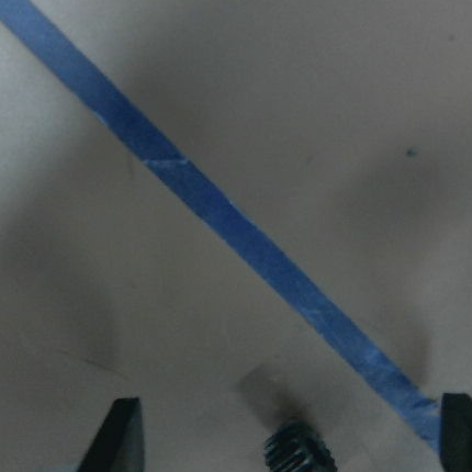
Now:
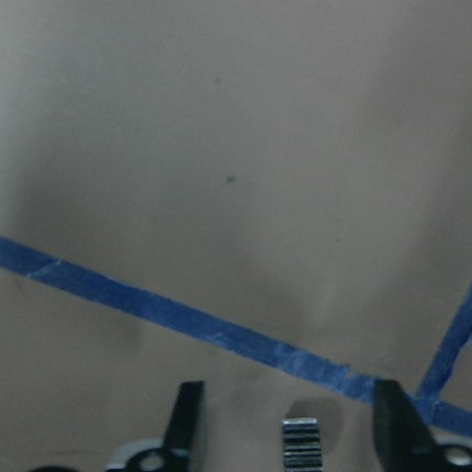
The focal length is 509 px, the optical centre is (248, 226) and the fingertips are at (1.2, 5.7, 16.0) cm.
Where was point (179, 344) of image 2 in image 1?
[270, 303]
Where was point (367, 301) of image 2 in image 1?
out of view
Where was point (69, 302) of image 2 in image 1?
[175, 208]
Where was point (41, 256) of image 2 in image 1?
[168, 147]
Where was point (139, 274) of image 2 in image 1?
[263, 212]
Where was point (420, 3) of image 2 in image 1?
out of view
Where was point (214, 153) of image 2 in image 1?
[409, 117]
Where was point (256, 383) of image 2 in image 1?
[329, 378]
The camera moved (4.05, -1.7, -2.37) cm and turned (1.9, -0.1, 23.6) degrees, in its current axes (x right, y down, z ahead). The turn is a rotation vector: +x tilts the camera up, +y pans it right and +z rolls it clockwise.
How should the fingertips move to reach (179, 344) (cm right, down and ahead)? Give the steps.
Match in image 1: (270, 303)
Lens distortion: small
Corrected for the turn = (270, 303) rotated by (-1.9, 0.1, -23.6) degrees = (304, 304)
Parallax in x = 304 - 179 = 125 px
Pixels from centre = 304 - 248 = 56 px
Depth = (focal length · move right - pixels from centre · move ahead) / parallax = (509 · 4.05 - 56 · (-2.37)) / 125 = (2061.45 - (-132.72)) / 125 = 2194.17 / 125 = 17.6 cm
Right of the camera = (x - centre x) · depth / focal length = (179 - 248) · 17.6 / 509 = -2.4 cm
Down from the camera = (y - centre y) · depth / focal length = (344 - 226) · 17.6 / 509 = 4.1 cm
Offset = (right, down, depth) - fingertips = (-2.4, 4.1, 17.6) - (1.2, 5.7, 16.0) = (-3.6, -1.6, 1.6) cm
Would closing now pinch that exact spot? no
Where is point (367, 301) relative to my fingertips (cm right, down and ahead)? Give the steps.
Match in image 1: out of view, so can't triangulate
Estimated depth ≈ 17.4 cm
Right of the camera = (x - centre x) · depth / focal length = (367 - 248) · 17.4 / 509 = 4.1 cm
Down from the camera = (y - centre y) · depth / focal length = (301 - 226) · 17.4 / 509 = 2.6 cm
Offset = (right, down, depth) - fingertips = (4.1, 2.6, 17.4) - (1.2, 5.7, 16.0) = (2.9, -3.1, 1.4) cm
Would closing now pinch that exact spot? no
